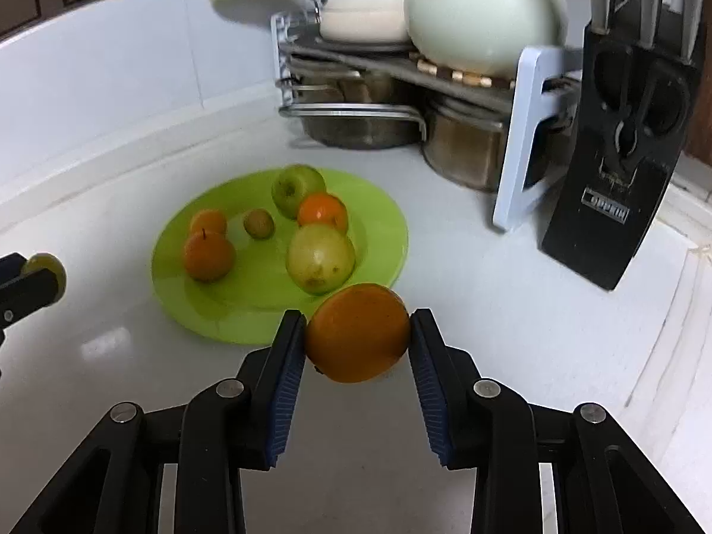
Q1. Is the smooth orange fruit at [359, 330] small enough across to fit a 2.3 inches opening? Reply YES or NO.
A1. YES

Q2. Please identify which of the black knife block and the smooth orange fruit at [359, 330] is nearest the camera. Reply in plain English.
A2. Of the two, the black knife block and the smooth orange fruit at [359, 330], the one nearest the camera is the smooth orange fruit.

